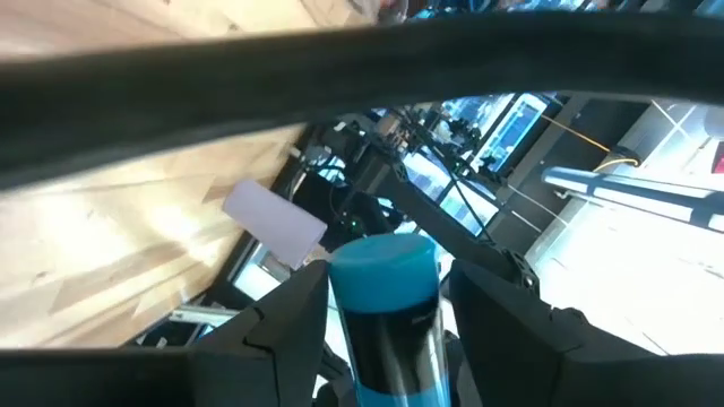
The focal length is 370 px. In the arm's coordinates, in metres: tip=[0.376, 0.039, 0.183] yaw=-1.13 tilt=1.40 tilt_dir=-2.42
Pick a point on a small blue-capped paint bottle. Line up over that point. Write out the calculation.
Small blue-capped paint bottle: pixel (382, 270)
Going straight down, the gripper lands at: (369, 252)
Offset right in the picture ≈ 0.000 m
Offset up in the picture ≈ 0.017 m (as if seen from straight overhead; perspective puts the point's pixel below the landing spot)
Picture right, in the arm's axes = (cos(yaw), sin(yaw)) = (cos(-1.13), sin(-1.13)) = (0.427, -0.904)
Picture up, in the arm's axes = (-sin(yaw), cos(yaw)) = (0.904, 0.427)
Move = offset right * picture right + offset up * picture up = 0.000 * (0.427, -0.904) + 0.017 * (0.904, 0.427) = (0.015, 0.007) m
New position = tip + move = (0.376, 0.039) + (0.015, 0.007) = (0.391, 0.046) m
Length of the move = sqrt(0.015^2 + 0.007^2) = 0.017 m
Already lined up (within 0.02 m)? 0.017 < 0.02, so yes
